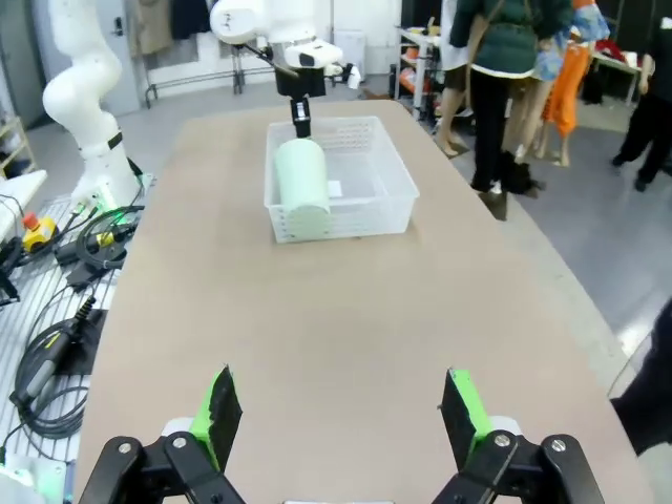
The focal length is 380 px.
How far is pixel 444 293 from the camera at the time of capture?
475 millimetres

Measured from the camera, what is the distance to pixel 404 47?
2.938 m

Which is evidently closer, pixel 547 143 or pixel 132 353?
pixel 132 353

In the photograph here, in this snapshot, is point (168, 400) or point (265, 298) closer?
point (168, 400)

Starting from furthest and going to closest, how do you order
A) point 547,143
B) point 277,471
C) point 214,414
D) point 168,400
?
point 547,143 → point 168,400 → point 277,471 → point 214,414

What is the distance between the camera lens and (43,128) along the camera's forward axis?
332.7cm

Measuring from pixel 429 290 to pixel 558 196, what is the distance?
2.172m

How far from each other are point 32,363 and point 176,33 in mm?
3543

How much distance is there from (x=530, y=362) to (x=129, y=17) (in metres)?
3.898

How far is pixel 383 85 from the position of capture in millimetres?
3504

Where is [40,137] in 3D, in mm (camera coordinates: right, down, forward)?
(-3375, -1419, 3135)

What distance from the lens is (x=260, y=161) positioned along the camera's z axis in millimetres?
730

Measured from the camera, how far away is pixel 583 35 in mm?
1471

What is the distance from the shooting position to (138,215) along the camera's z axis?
32.49 inches

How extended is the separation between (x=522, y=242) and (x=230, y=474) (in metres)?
1.878

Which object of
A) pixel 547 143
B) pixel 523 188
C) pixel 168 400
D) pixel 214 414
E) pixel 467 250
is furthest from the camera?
pixel 547 143

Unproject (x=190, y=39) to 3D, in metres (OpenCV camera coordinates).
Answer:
(-1.504, -2.237, 3.127)

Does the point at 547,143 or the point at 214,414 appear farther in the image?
the point at 547,143

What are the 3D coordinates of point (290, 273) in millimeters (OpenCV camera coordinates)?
(-68, 13, 503)

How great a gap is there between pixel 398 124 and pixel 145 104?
138.02 inches

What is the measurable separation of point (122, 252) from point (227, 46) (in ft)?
11.191

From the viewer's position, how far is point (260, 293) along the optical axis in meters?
0.478

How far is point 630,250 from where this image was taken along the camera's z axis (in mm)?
1811
